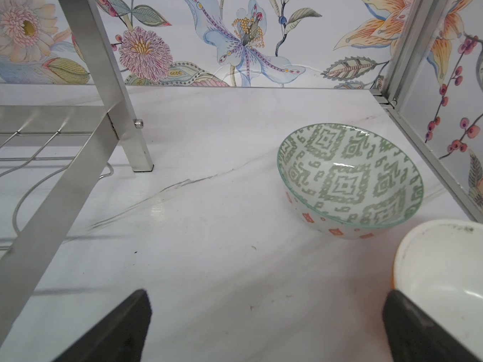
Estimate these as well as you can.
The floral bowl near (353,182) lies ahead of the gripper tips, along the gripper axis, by 6.1 inches.
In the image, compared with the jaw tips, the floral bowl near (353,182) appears higher.
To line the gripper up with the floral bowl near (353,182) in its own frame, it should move 3.5 inches right and 1.4 inches down.
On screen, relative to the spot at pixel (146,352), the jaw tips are higher.
